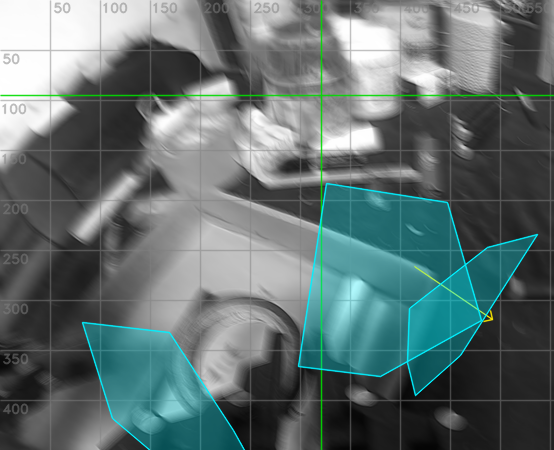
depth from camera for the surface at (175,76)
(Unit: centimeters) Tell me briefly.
Close to 118.0 cm.
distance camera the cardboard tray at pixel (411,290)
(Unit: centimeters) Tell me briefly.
The camera is 15.4 cm from the cardboard tray at pixel (411,290).
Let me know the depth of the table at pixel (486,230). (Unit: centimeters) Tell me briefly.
It's 18.6 cm away.
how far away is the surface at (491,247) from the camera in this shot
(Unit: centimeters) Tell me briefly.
I'd estimate 17.6 cm.
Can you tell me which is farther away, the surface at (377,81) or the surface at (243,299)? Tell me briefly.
The surface at (377,81) is the farther one.
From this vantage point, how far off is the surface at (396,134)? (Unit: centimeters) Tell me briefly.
That's 29.4 cm.
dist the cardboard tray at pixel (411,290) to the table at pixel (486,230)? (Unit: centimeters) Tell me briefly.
Somewhere around 9.9 cm.
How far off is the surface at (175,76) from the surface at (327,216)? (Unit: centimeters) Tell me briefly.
Best guess: 128.2 cm.
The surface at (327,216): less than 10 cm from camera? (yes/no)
No.
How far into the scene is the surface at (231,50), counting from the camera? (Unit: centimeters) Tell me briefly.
Its depth is about 144.0 cm.
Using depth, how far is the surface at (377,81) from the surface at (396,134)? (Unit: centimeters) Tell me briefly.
Approximately 6.7 cm.
